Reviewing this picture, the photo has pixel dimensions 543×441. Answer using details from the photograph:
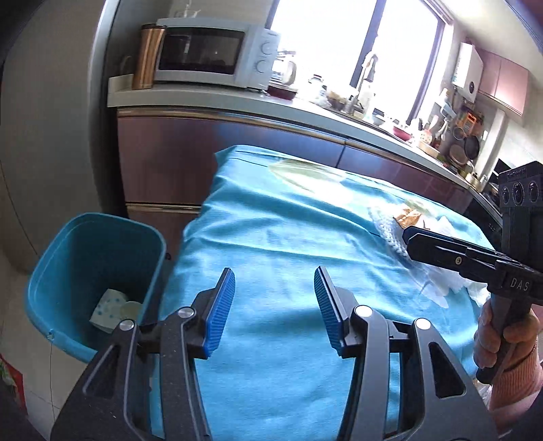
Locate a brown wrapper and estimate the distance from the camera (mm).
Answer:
(409, 217), 285 mm

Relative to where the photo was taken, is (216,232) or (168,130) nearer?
(216,232)

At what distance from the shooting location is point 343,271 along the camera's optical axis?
0.207 m

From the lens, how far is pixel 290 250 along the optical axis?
21.2 cm

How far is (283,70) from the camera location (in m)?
0.801

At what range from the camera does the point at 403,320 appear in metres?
0.165

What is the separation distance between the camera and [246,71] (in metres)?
0.545

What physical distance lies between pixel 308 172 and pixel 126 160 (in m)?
0.508

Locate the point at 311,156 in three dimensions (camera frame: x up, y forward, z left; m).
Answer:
(0.201, 0.639, -0.121)

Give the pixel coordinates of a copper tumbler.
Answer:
[148, 56]

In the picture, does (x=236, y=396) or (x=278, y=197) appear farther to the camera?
(x=278, y=197)

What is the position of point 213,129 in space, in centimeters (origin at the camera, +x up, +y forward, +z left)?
(24.1, 50.6, 15.9)

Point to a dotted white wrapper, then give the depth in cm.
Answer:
[109,310], 25.4 cm

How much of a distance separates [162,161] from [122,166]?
0.438ft

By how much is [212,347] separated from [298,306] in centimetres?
10.2

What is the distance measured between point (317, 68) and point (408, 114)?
38.17 inches

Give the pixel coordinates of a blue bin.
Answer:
[92,258]

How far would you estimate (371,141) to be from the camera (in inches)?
25.76

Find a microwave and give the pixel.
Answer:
(214, 51)

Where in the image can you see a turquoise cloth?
[272,244]

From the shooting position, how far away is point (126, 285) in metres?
0.282

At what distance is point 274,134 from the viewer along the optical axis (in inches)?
22.14

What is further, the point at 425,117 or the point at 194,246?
the point at 425,117
